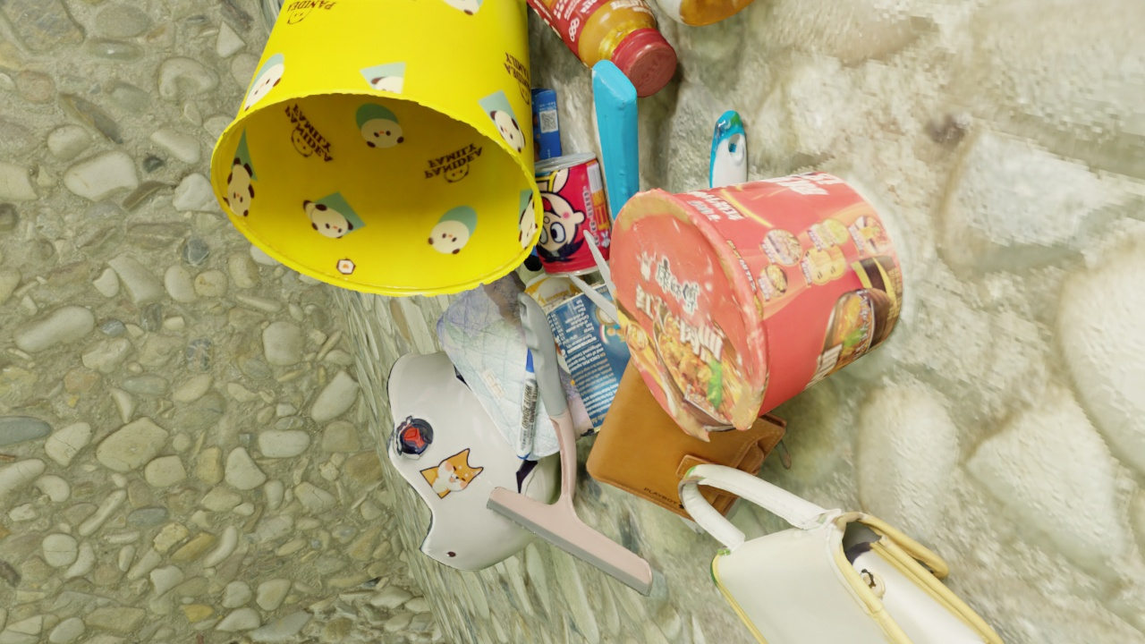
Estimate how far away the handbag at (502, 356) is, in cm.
85.6
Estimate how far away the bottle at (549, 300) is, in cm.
78.2
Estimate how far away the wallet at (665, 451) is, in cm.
55.5
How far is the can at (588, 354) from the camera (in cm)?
69.2
